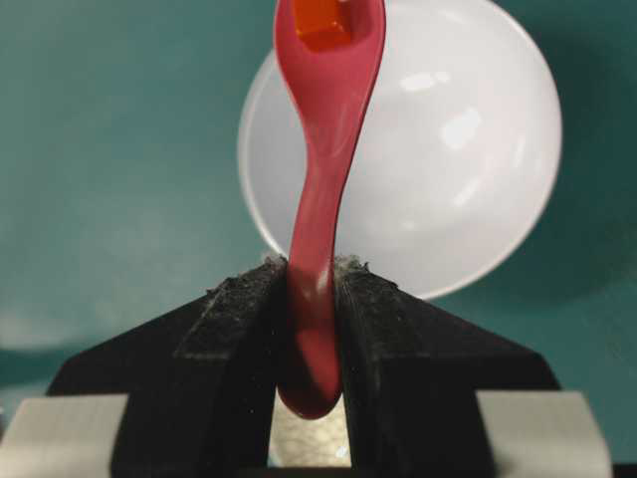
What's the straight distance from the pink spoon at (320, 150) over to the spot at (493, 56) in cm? About 17.9 centimetres
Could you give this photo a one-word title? Spoon
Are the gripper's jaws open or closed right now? Closed on an object
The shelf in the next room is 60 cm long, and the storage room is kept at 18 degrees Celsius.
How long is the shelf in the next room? 60 cm
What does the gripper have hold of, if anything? A pinkish-red spoon
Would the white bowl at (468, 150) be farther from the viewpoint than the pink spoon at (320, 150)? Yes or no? Yes
